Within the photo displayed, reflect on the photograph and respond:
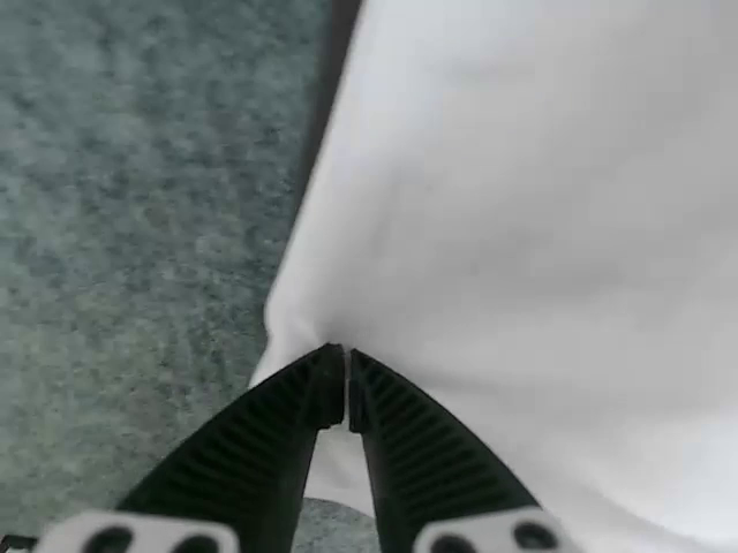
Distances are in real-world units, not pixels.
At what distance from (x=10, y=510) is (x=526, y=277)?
9.94 inches

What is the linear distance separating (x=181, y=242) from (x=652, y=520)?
18.9 cm

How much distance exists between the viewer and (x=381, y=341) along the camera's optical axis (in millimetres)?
163

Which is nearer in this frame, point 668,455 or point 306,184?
point 306,184

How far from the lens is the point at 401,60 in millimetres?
132

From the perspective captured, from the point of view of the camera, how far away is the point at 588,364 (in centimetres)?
16.4

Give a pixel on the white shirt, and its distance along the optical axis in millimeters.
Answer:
[519, 230], 150 millimeters

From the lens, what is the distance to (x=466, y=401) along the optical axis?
17.0 cm

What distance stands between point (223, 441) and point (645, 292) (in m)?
0.128

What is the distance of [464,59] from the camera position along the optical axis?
0.429 ft

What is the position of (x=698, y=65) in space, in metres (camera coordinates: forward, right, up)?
(0.127, 0.078, 0.052)

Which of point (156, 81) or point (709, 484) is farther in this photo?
point (709, 484)

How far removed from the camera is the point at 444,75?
0.437ft

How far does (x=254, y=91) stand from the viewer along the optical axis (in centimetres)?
13.9

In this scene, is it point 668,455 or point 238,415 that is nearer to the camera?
point 238,415

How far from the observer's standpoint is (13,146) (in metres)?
0.151

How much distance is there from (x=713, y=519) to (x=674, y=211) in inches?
4.76

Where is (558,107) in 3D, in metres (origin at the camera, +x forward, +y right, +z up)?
(0.134, 0.046, 0.044)
